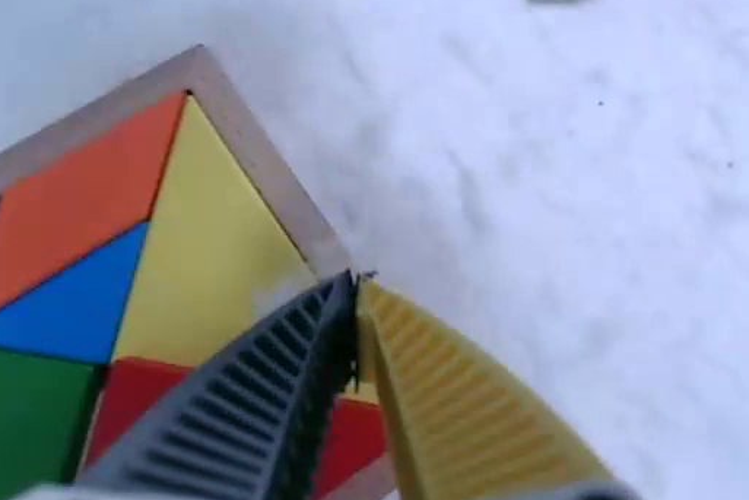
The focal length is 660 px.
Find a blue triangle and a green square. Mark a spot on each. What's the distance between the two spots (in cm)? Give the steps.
Blue triangle: at (67, 319), depth ≈ 14.8 cm
Green square: at (6, 414), depth ≈ 14.2 cm
Offset across the image ≈ 2.1 cm
Depth offset = 14.8 - 14.2 = 0.6 cm
Straight-line distance = √(offset across the image² + depth offset²) = √(2.1² + 0.6²) = 2.2 cm
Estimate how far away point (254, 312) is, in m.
0.159
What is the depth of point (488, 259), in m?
0.164
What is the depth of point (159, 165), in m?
0.164
